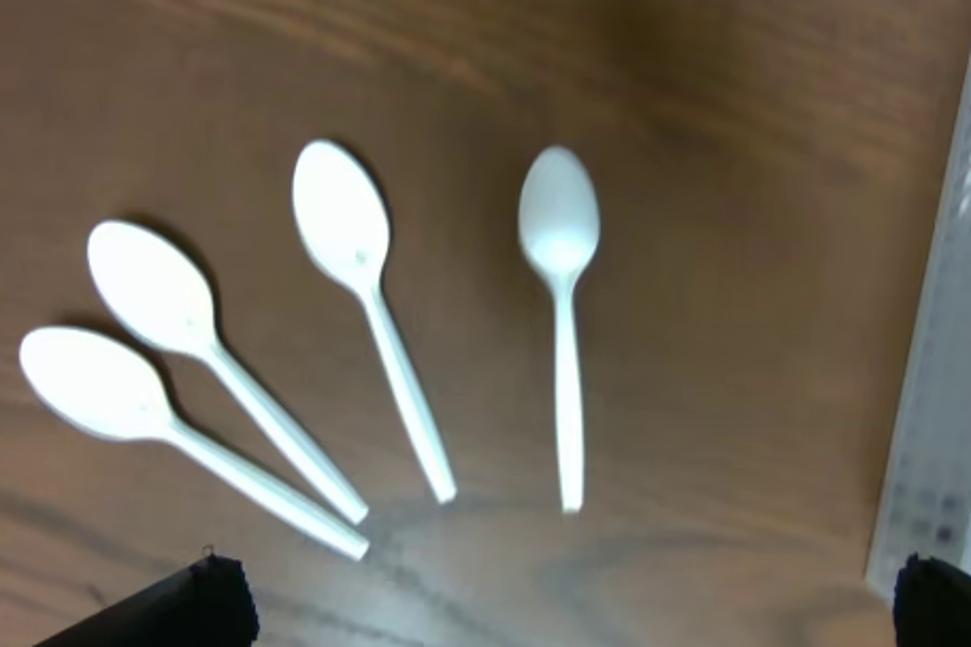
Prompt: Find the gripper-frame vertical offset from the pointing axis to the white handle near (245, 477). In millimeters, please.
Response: The up/down move of the end effector in its own frame that lines it up with the white handle near (245, 477) is 114 mm down.

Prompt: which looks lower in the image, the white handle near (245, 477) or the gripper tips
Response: In the image, the gripper tips appear lower than the white handle near (245, 477).

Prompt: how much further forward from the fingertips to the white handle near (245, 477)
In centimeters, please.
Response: Around 18.1 cm to go.

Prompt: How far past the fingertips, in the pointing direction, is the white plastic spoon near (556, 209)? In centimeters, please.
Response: 24.9 cm ahead.

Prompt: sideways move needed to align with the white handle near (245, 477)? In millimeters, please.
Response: For the white handle near (245, 477): 143 mm to the left.

